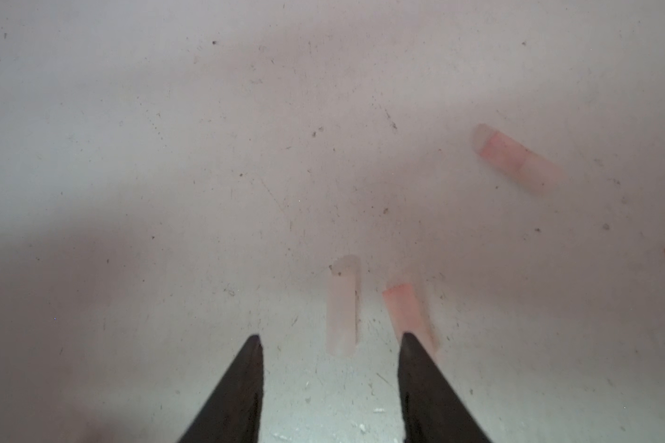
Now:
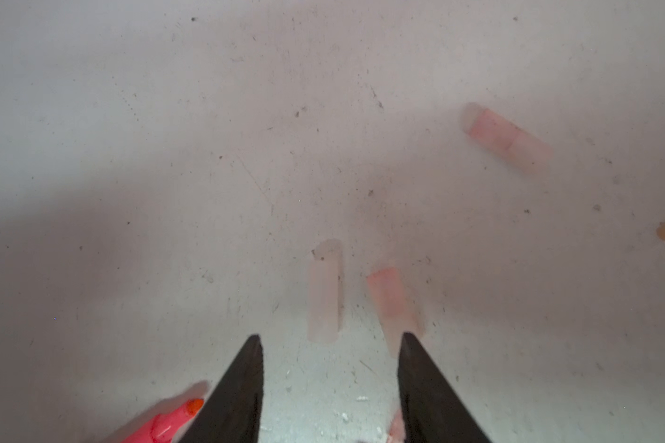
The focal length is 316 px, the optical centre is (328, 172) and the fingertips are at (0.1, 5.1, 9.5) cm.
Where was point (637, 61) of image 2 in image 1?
[643, 84]
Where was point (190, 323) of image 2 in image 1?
[213, 334]
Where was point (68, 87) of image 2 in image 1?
[95, 106]
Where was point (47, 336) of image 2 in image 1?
[75, 345]
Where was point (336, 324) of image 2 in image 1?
[353, 337]
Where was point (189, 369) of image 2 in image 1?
[212, 379]
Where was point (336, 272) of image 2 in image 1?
[353, 287]
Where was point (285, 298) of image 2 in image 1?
[304, 312]
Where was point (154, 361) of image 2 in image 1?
[178, 371]
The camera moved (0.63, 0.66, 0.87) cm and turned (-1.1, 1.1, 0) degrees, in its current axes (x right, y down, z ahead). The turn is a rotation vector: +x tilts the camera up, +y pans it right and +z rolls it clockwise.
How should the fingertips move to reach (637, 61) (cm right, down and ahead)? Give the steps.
Match in image 1: (643, 84)
Lens distortion: small
With the camera's turn undone = (643, 84) rotated by (1.1, -1.1, 0) degrees = (633, 79)
Shift in y = 79 - 61 = 18 px
Pixels from centre = 79 - 172 = -93 px
Depth = (focal length × move down - pixels from centre × move ahead) / shift = (316 × 0.66 - (-93) × 0.87) / 18 = (208.56 - (-80.91)) / 18 = 289.47 / 18 = 16.1 cm
Right of the camera ≈ 15.8 cm
Down from the camera ≈ -5.3 cm
From the fingertips = (right, down, depth) - fingertips = (15.8, -5.3, 16.1) - (0.1, 5.1, 9.5) = (15.7, -10.4, 6.6) cm
If I closed now, would that point be between the fingertips? no
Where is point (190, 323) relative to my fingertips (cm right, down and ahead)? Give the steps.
Match in image 1: (213, 334)
Lens distortion: small
With the camera's turn undone = (213, 334) rotated by (1.1, -1.1, 0) degrees = (207, 328)
Shift in x = 207 - 190 = 17 px
Pixels from centre = 207 - 328 = -121 px
Depth = (focal length × move right - pixels from centre × move ahead) / shift = (316 × 0.63 - (-121) × 0.87) / 17 = (199.08 - (-105.27)) / 17 = 304.35 / 17 = 17.9 cm
Right of the camera ≈ -7.8 cm
Down from the camera ≈ 8.0 cm
From the fingertips = (right, down, depth) - fingertips = (-7.8, 8.0, 17.9) - (0.1, 5.1, 9.5) = (-7.9, 2.9, 8.4) cm
If I closed now, would that point be between the fingertips? no
